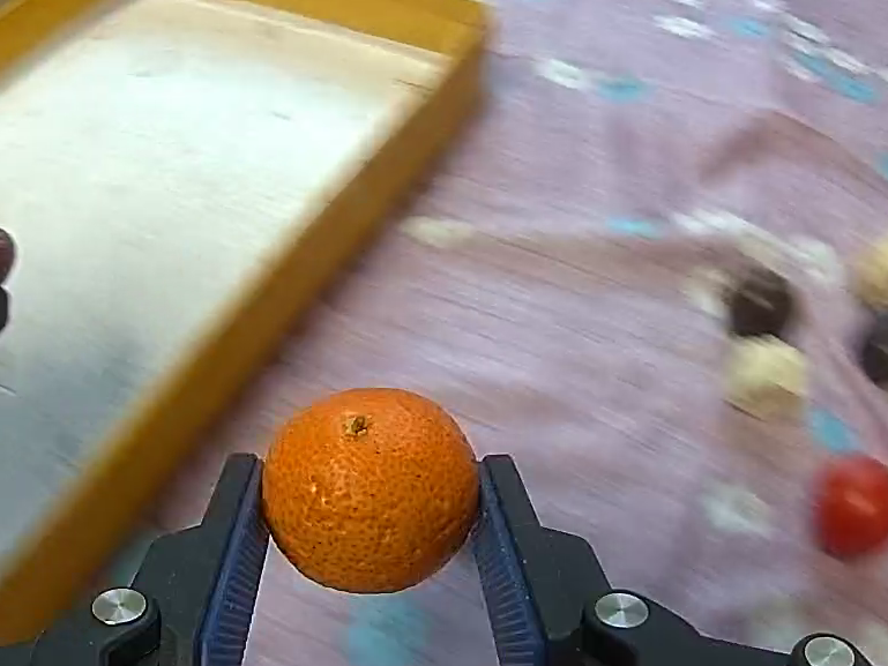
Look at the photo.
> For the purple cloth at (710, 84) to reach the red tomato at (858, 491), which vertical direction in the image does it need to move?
down
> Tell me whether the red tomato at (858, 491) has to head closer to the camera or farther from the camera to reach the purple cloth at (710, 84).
farther
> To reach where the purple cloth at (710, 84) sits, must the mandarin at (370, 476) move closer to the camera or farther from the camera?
farther
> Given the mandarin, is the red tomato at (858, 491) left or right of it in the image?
right
